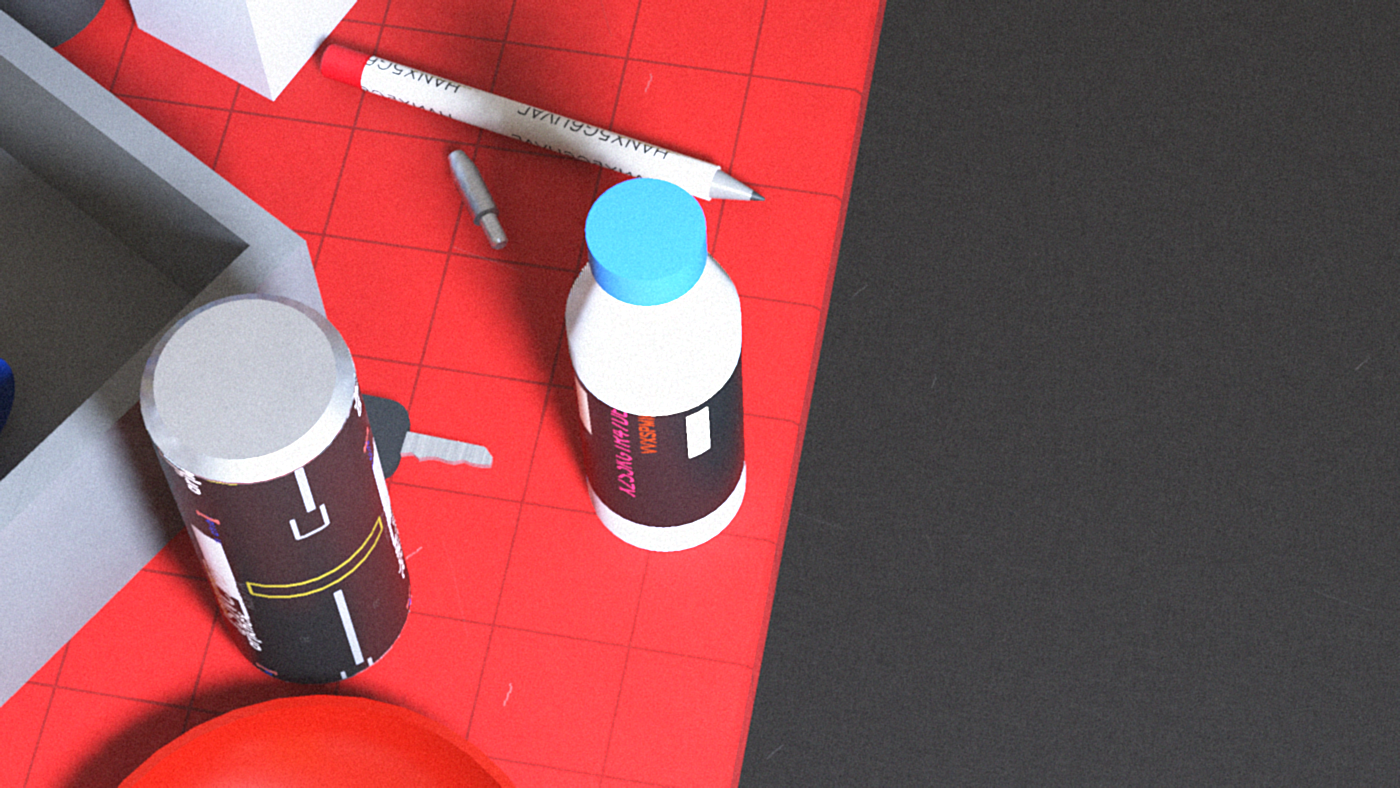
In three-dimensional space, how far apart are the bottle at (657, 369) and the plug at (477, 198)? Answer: 15.8 cm
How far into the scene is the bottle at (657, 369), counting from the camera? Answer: 77.9 cm
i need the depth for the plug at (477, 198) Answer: 91.7 cm
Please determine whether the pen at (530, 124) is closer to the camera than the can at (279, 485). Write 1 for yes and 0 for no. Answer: 0
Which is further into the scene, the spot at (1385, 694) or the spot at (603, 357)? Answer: the spot at (1385, 694)
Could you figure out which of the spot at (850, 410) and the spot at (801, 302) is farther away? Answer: the spot at (850, 410)
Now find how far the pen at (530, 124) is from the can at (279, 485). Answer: 21.9 cm
